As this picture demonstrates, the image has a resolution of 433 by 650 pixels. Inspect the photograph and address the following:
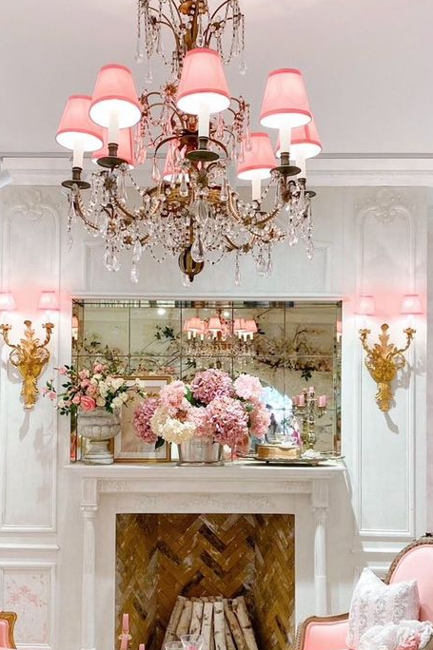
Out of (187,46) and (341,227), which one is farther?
(341,227)

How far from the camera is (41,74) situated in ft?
10.6

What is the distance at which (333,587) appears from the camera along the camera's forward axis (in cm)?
446

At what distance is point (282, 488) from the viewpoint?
4.46 metres

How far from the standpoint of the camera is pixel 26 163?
4.34 metres

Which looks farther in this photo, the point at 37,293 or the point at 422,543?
the point at 37,293

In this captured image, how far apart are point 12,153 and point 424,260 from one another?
2.41 meters

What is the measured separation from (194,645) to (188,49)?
2.18m

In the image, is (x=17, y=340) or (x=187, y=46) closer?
(x=187, y=46)

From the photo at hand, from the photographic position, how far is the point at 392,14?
2.74 metres

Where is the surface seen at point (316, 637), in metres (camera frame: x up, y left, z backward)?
(-1.50, -0.48, -3.66)

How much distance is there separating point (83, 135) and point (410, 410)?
2.91m

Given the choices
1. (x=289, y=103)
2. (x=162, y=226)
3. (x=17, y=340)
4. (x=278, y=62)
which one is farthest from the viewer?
(x=17, y=340)

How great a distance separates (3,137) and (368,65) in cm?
186

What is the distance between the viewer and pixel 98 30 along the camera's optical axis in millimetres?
2887

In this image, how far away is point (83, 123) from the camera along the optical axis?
2297mm

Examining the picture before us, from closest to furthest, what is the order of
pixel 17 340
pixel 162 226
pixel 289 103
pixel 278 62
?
pixel 289 103 → pixel 162 226 → pixel 278 62 → pixel 17 340

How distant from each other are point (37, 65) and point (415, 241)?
8.09ft

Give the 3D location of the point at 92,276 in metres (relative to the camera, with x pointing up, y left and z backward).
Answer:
(0.29, 0.73, -4.65)

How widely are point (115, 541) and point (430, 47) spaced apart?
122 inches

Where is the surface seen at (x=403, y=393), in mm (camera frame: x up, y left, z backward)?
(-407, -1094, -4569)

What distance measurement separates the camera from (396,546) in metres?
4.44

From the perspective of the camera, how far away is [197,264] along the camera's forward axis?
8.20 ft
